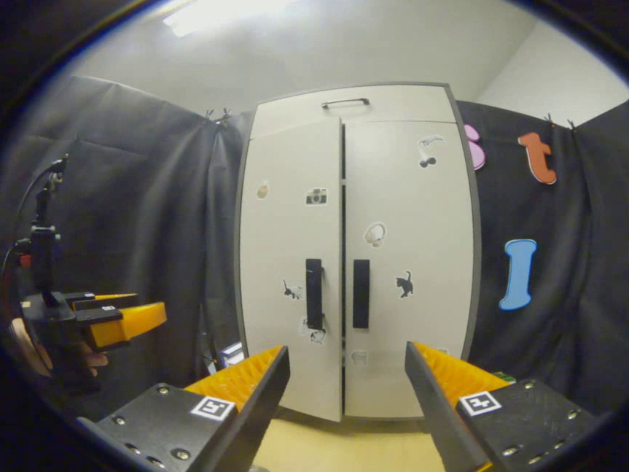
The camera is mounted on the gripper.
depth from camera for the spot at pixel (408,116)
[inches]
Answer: 17.8 inches.
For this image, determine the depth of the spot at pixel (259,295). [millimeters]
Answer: 478 millimeters.
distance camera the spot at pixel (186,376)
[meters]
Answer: 0.743 meters.
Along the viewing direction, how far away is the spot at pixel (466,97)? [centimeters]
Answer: 173.4 centimeters.
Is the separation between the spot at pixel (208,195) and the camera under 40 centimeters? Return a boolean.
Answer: False
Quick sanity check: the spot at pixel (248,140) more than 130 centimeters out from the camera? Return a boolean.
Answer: False
